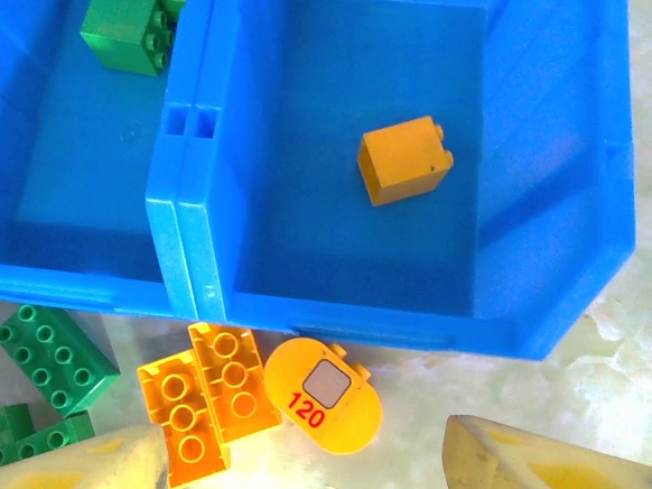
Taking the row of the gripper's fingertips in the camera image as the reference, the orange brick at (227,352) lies above it.
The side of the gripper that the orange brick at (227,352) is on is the left.
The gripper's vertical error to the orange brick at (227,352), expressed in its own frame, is 65 millimetres down.
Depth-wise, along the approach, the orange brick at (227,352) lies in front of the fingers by 123 millimetres.
